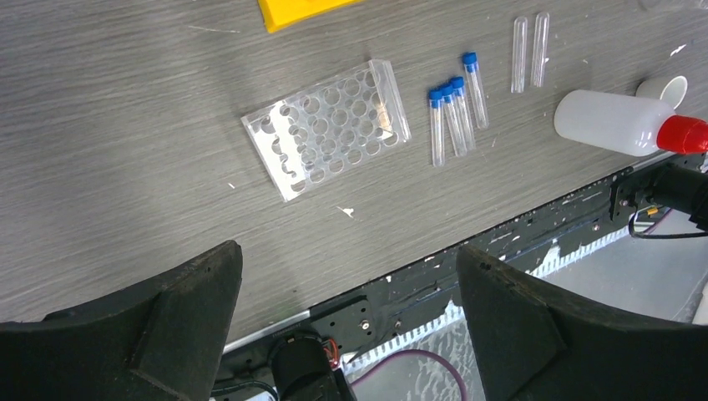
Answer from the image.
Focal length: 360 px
Question: From this vantage point, how far off is the spot at column 319, row 380?
Answer: 32.4 centimeters

Question: From this vantage point, how far off is the spot at column 495, row 284?
Answer: 10.7 centimeters

Question: From this vantage point, how far off is the spot at column 590, row 240?
Answer: 56.8 centimeters

Question: From this vantage point, how far off is the spot at column 627, row 150?
Answer: 37.7 centimeters

Question: From this vantage point, how far off is the spot at column 335, row 210?
Answer: 37.8 centimeters

